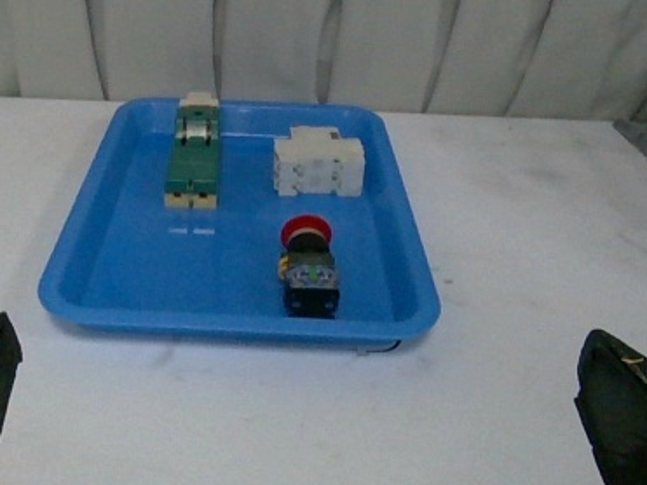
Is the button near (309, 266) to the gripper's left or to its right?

right

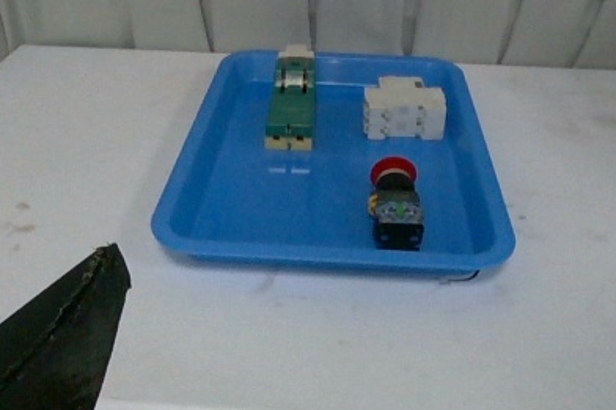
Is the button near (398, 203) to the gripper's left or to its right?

right

